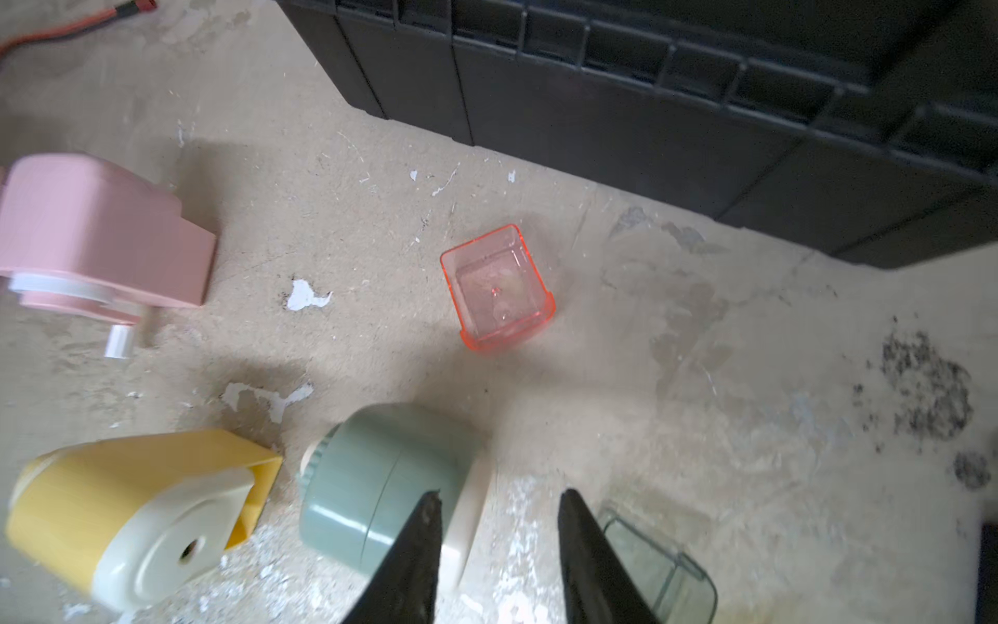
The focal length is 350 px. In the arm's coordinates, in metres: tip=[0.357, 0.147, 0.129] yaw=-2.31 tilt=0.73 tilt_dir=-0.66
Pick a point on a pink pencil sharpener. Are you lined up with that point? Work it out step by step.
Pink pencil sharpener: pixel (102, 252)
Going straight down, the gripper lands at: (511, 457)
Gap right in the image ≈ -0.211 m
Gap up in the image ≈ 0.097 m
Image right, in the arm's axes = (cos(yaw), sin(yaw)) = (cos(-2.31), sin(-2.31)) = (-0.674, -0.739)
Image up, in the arm's axes = (-sin(yaw), cos(yaw)) = (0.739, -0.674)
Move = gap right · image right + gap up · image up = -0.211 · (-0.674, -0.739) + 0.097 · (0.739, -0.674) = (0.214, 0.091) m
Target = tip + move = (0.357, 0.147) + (0.214, 0.091) = (0.571, 0.238) m
Length of the move = √(0.214² + 0.091²) = 0.233 m
Lined up (within 0.02 m)? 0.233 ≥ 0.02, so no
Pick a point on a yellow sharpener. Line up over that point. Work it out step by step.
Yellow sharpener: pixel (130, 512)
Going straight down, the gripper lands at: (511, 457)
Gap right in the image ≈ -0.148 m
Gap up in the image ≈ -0.013 m
Image right, in the arm's axes = (cos(yaw), sin(yaw)) = (cos(-2.31), sin(-2.31)) = (-0.674, -0.739)
Image up, in the arm's axes = (-sin(yaw), cos(yaw)) = (0.739, -0.674)
Move = gap right · image right + gap up · image up = -0.148 · (-0.674, -0.739) + (-0.013) · (0.739, -0.674) = (0.090, 0.118) m
Target = tip + move = (0.357, 0.147) + (0.090, 0.118) = (0.447, 0.265) m
Length of the move = √(0.090² + 0.118²) = 0.148 m
Lined up already (within 0.02 m)? 0.148 ≥ 0.02, so no
